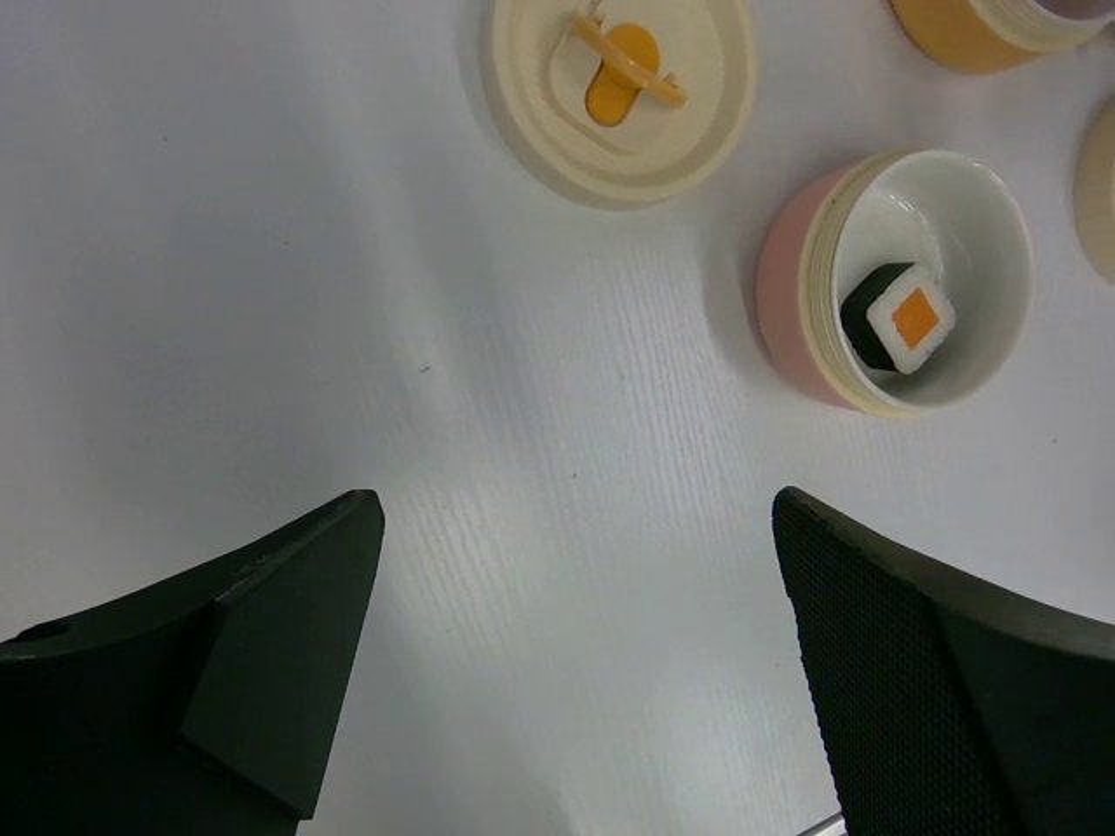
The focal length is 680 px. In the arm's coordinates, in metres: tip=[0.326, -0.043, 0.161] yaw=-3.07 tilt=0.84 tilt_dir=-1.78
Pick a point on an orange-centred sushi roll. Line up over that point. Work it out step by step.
Orange-centred sushi roll: at (908, 319)
Where the gripper would land: (475, 441)
Error right in the picture ≈ 0.191 m
Error up in the picture ≈ 0.051 m
Picture right, in the arm's axes = (cos(yaw), sin(yaw)) = (cos(-3.07), sin(-3.07)) = (-0.997, -0.072)
Picture up, in the arm's axes = (-sin(yaw), cos(yaw)) = (0.072, -0.997)
Move = error right × picture right + error up × picture up = 0.191 × (-0.997, -0.072) + 0.051 × (0.072, -0.997) = (-0.187, -0.065) m
Target = tip + move = (0.326, -0.043) + (-0.187, -0.065) = (0.139, -0.108) m
Distance to move = √((-0.187)² + (-0.065)²) = 0.198 m
Lined up to begin with (within 0.02 m)? 0.198 ≥ 0.02, so no
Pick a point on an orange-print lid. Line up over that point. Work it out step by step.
Orange-print lid: at (558, 122)
Where the gripper would land: (475, 441)
Error right in the picture ≈ 0.032 m
Error up in the picture ≈ 0.128 m
Picture right, in the arm's axes = (cos(yaw), sin(yaw)) = (cos(-3.07), sin(-3.07)) = (-0.997, -0.072)
Picture up, in the arm's axes = (-sin(yaw), cos(yaw)) = (0.072, -0.997)
Move = error right × picture right + error up × picture up = 0.032 × (-0.997, -0.072) + 0.128 × (0.072, -0.997) = (-0.023, -0.130) m
Target = tip + move = (0.326, -0.043) + (-0.023, -0.130) = (0.303, -0.173) m
Distance to move = √((-0.023)² + (-0.130)²) = 0.132 m
Lined up to begin with (within 0.02 m)? 0.132 ≥ 0.02, so no
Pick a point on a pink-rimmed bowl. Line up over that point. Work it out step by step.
Pink-rimmed bowl: at (788, 305)
Where the gripper would land: (475, 441)
Error right in the picture ≈ 0.130 m
Error up in the picture ≈ 0.057 m
Picture right, in the arm's axes = (cos(yaw), sin(yaw)) = (cos(-3.07), sin(-3.07)) = (-0.997, -0.072)
Picture up, in the arm's axes = (-sin(yaw), cos(yaw)) = (0.072, -0.997)
Move = error right × picture right + error up × picture up = 0.130 × (-0.997, -0.072) + 0.057 × (0.072, -0.997) = (-0.126, -0.066) m
Target = tip + move = (0.326, -0.043) + (-0.126, -0.066) = (0.200, -0.109) m
Distance to move = √((-0.126)² + (-0.066)²) = 0.142 m
Lined up to begin with (within 0.02 m)? 0.142 ≥ 0.02, so no
